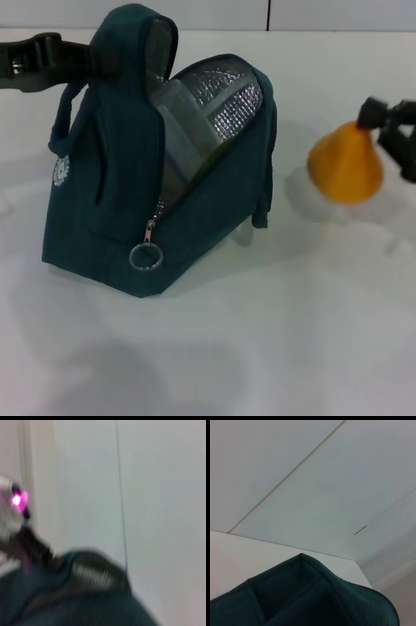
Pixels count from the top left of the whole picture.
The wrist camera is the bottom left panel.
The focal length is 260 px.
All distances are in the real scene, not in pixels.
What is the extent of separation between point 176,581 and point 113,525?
0.725 ft

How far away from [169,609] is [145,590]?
0.070 metres

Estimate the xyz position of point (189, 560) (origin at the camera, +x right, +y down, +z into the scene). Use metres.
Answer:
(0.164, 0.070, 0.491)

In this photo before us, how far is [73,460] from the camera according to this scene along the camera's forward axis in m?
0.823

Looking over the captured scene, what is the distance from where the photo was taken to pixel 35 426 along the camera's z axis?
107.7 cm

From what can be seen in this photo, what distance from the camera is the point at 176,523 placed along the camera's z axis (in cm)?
50.6

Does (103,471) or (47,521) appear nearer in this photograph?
(103,471)

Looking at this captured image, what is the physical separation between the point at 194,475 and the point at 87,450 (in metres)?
0.369

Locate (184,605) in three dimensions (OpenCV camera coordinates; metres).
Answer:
(0.160, 0.161, 0.509)

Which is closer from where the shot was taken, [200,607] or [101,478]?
[200,607]

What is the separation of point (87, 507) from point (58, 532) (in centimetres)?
23.3

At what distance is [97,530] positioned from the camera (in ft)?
2.414

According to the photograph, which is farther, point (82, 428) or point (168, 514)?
point (82, 428)

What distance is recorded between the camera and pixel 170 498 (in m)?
0.515

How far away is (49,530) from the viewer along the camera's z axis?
3.348 ft

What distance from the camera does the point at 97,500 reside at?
72.6 cm

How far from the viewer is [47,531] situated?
1042 mm
